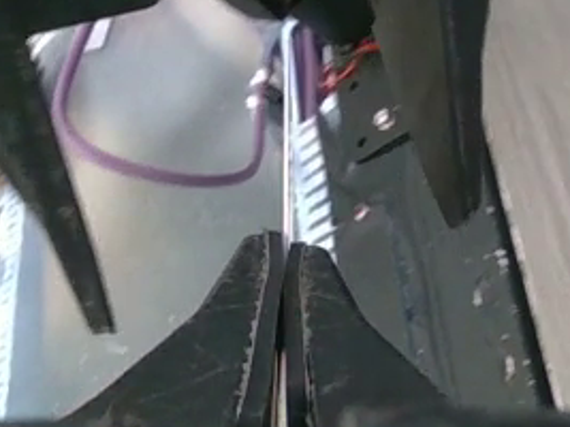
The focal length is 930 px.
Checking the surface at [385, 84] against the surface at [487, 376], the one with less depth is the surface at [487, 376].
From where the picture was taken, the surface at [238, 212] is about 23.4 inches away.
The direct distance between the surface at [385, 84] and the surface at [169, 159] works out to 8.6 inches.
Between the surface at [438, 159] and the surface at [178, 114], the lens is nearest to the surface at [438, 159].
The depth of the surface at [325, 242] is 20.5 inches.
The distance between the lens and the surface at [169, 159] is 26.7 inches.
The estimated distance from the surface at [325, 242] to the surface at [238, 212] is 3.6 inches.
